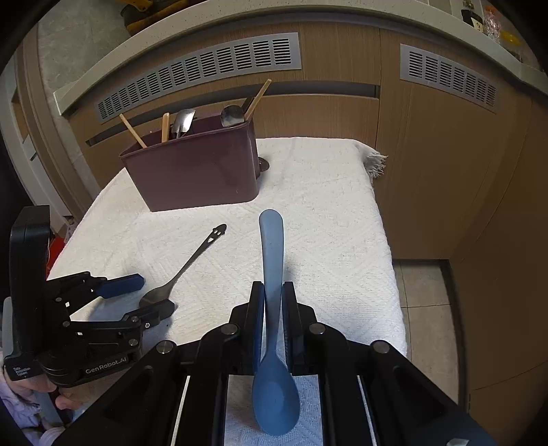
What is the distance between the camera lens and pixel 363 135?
0.380m

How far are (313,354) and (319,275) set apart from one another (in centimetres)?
12.2

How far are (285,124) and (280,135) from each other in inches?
1.12

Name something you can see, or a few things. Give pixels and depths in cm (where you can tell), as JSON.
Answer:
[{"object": "maroon holder", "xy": [195, 175], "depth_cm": 24.4}, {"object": "blue plastic spoon", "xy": [271, 247]}]

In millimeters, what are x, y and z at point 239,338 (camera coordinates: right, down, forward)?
(-13, 42, 77)

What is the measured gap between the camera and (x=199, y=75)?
0.331 meters

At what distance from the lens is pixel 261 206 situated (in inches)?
10.48

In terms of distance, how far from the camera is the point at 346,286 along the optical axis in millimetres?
179

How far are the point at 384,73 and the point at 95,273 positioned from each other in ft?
1.933

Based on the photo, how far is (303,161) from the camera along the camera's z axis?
13.16 inches

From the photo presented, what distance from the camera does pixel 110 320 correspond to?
0.171 m

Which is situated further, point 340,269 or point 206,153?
point 206,153

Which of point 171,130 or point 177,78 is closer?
point 171,130

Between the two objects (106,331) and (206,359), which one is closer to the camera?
(206,359)

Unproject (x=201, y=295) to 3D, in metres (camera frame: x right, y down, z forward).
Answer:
(-0.069, 0.060, 0.190)

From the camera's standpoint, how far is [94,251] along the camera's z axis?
250 millimetres

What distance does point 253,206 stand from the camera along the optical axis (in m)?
0.269

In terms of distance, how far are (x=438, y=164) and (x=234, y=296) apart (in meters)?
0.521
